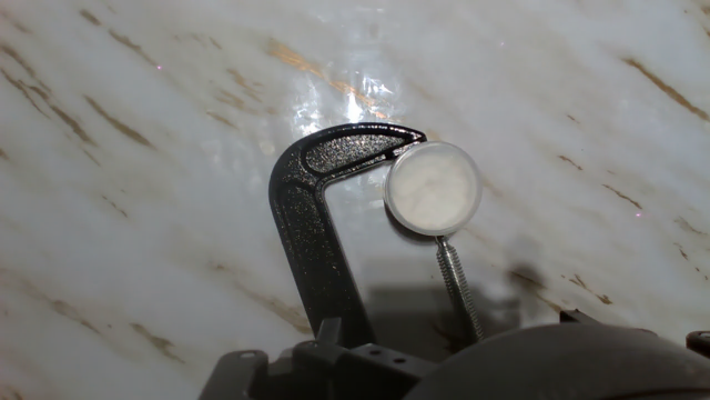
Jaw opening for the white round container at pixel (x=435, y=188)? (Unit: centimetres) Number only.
6.8
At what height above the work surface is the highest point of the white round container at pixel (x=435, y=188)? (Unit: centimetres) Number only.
6.8
